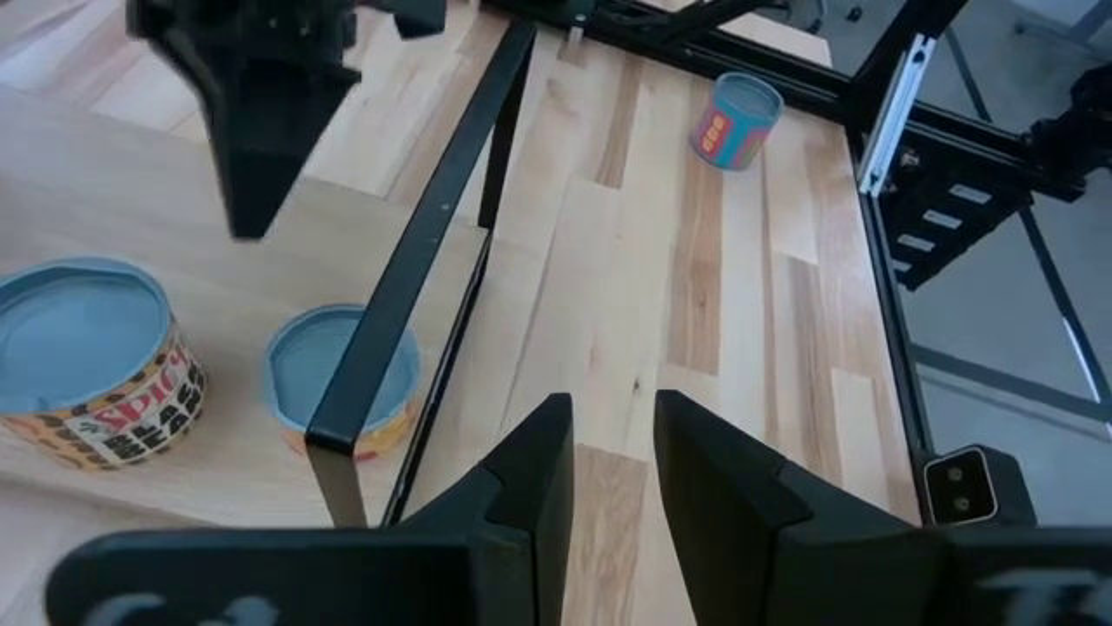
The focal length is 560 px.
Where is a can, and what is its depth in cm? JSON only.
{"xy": [101, 374], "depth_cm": 19.7}
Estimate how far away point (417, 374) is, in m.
0.249
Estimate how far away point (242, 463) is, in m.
0.240
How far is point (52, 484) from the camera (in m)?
0.222
